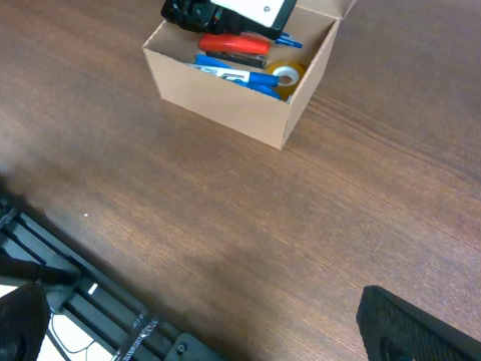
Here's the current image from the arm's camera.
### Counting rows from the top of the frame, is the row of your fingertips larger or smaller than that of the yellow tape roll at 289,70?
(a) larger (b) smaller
(a)

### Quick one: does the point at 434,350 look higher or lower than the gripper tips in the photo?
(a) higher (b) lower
(b)

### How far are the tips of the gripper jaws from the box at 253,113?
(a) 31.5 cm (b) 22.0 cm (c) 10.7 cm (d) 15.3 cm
(a)

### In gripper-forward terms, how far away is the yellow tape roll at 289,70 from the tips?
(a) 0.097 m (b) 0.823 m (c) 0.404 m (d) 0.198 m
(c)

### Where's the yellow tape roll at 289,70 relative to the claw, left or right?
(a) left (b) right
(b)

